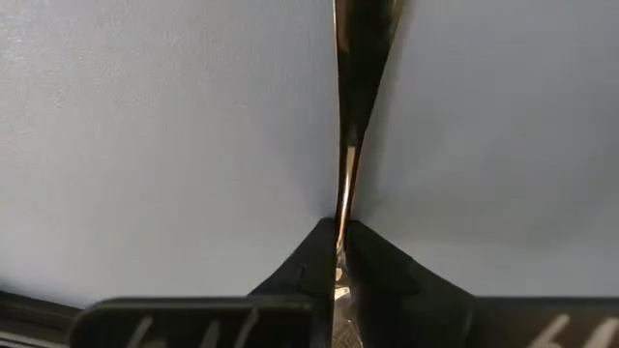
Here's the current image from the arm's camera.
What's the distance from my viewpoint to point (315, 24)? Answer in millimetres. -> 70 millimetres
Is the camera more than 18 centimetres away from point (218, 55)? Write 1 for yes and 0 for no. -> 0
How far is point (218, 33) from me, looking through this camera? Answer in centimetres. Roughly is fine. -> 7 centimetres
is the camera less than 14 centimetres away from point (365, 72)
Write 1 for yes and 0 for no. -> 1
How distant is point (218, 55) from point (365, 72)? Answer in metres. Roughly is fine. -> 0.04 metres
